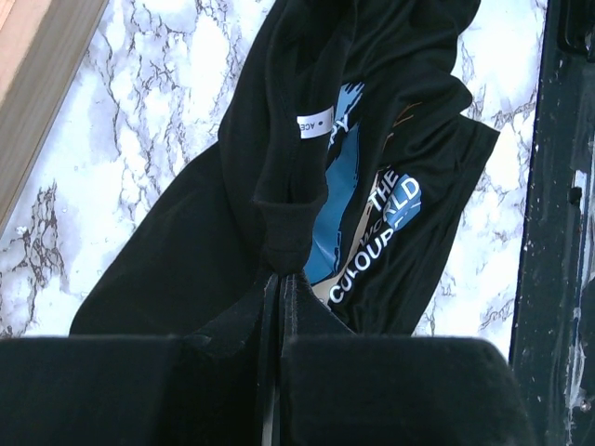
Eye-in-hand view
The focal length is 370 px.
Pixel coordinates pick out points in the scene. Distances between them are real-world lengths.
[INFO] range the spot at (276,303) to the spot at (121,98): 22.6 cm
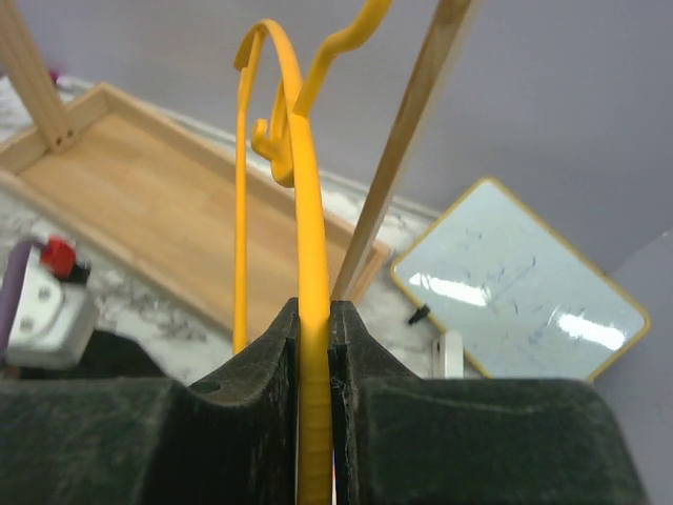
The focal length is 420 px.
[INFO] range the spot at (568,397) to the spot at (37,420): 4.3 cm
